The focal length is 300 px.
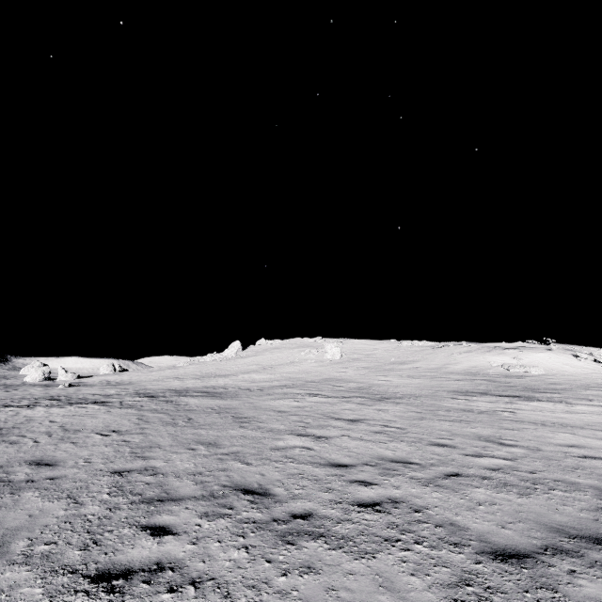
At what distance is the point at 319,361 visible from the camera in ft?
141

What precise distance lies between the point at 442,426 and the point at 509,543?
26.8 feet

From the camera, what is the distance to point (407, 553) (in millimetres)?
4223

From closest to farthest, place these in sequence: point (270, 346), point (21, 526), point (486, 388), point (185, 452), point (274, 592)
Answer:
point (274, 592) → point (21, 526) → point (185, 452) → point (486, 388) → point (270, 346)

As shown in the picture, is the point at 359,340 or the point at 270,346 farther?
the point at 270,346

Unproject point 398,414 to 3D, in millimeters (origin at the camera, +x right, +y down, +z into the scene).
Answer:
(4675, 5443, 14453)

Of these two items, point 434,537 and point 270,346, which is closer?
point 434,537

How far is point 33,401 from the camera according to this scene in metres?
20.3

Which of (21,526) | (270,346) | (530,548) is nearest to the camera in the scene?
(530,548)

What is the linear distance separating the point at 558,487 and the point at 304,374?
2846 centimetres

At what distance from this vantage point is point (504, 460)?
8.29 metres

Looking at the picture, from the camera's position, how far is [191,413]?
48.8ft

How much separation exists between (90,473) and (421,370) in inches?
1223

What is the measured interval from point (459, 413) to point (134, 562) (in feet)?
48.4

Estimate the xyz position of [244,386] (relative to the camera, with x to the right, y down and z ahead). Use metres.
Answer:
(-5.31, 7.95, 28.09)

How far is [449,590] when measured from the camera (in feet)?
11.6

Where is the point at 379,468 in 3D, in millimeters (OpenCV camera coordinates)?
(1976, 4225, 7574)

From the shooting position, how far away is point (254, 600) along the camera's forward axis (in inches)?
132

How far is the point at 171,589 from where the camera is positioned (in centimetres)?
351

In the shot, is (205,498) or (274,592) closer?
(274,592)

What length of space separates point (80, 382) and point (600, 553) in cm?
5151

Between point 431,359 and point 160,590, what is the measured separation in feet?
126

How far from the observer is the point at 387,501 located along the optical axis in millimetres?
5805
